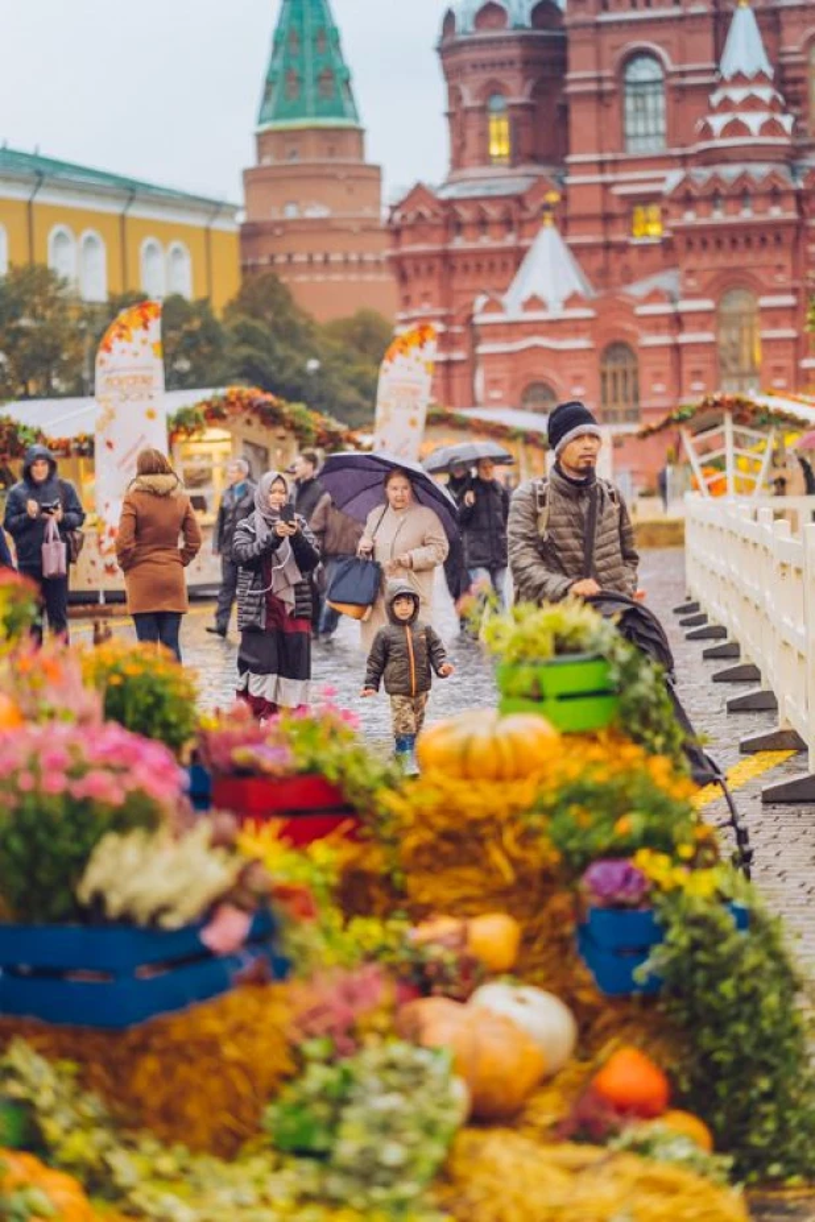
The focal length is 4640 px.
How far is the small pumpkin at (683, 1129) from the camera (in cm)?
856.4
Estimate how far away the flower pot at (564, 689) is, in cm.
1028.9
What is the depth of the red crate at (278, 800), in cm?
957.4
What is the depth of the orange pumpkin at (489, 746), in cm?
963.5
